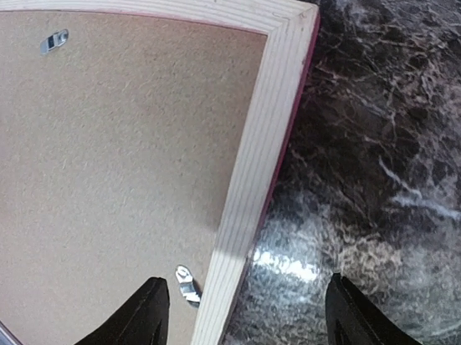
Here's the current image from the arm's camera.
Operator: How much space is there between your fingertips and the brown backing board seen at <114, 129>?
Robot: approximately 3.9 in
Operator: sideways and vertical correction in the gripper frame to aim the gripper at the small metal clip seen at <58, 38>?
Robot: left by 4.5 in, up by 3.4 in
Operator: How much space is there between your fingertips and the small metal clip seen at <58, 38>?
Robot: approximately 6.7 in
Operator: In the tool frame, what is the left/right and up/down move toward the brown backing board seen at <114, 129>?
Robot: left by 2.7 in, up by 1.5 in
